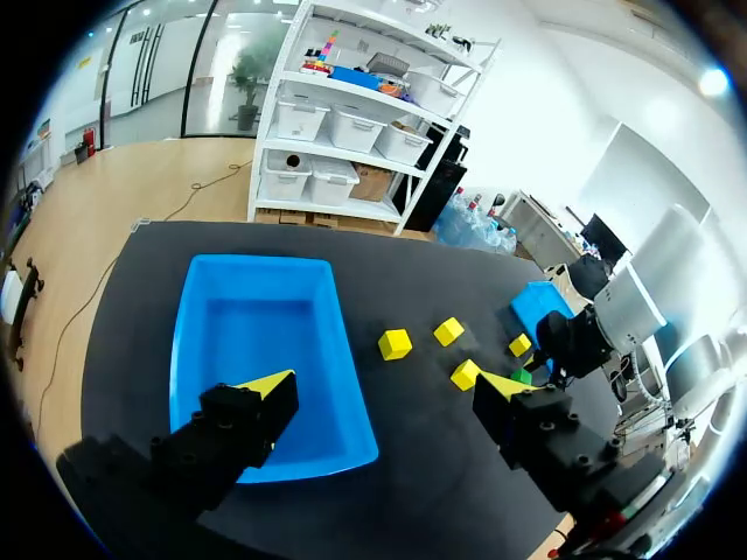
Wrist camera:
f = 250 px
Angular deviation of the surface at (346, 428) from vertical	6 degrees
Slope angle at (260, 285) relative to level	87 degrees
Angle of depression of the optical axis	42 degrees
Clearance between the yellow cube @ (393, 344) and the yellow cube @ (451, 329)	7.1 centimetres
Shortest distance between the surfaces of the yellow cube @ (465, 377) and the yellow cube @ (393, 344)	7.8 centimetres
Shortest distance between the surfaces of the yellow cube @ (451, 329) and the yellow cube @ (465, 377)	4.0 centimetres
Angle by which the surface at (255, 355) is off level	0 degrees
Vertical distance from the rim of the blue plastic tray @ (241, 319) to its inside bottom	6.6 centimetres
